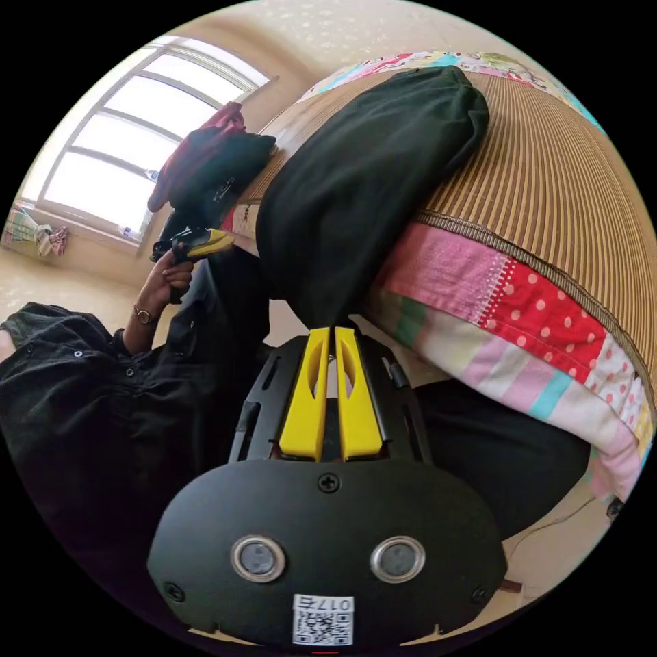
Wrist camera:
- Estimate depth: the surface at [448, 332].
- About 0.161 m from the camera.
- In this picture, how far from the camera is the surface at [207, 421]?
- Maybe 0.222 m.
- Could you work out the distance between the surface at [445, 345] and the surface at [433, 254]?
- Approximately 0.086 m.
- From this vantage point, how far off is the surface at [445, 345]?
- Roughly 0.169 m.
